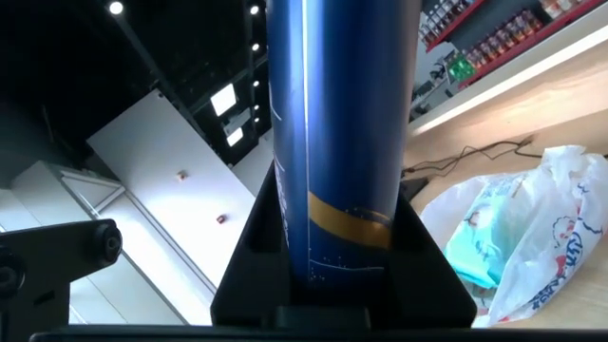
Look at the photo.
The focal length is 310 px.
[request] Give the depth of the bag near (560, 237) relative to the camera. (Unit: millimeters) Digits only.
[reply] 344
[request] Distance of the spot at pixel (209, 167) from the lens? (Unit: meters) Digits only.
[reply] 3.019
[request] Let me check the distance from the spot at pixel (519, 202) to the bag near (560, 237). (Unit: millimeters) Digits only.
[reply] 85
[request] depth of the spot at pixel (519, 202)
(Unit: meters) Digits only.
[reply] 0.423
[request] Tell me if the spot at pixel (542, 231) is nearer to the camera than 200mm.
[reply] nope
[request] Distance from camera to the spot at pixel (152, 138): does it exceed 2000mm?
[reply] yep
